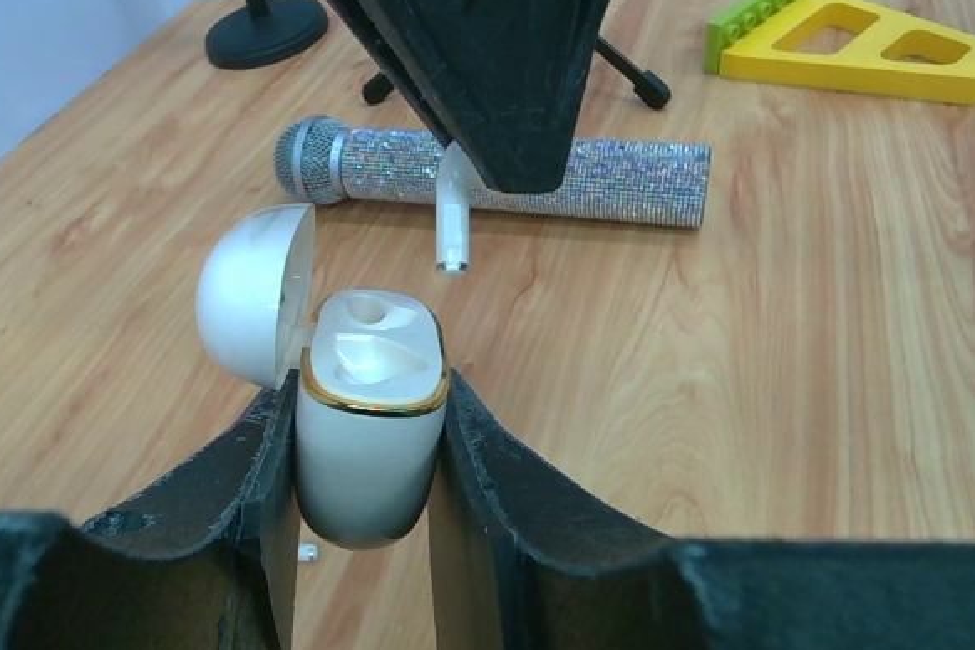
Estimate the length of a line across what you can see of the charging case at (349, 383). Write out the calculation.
Physical size ≈ 5.4 cm
Endpoints: (252, 215), (421, 507)
Size in pixels = √((421 - 252)² + (507 - 215)²) = 337 px
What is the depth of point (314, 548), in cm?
27.1
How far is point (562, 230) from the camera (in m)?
0.370
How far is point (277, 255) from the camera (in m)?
0.110
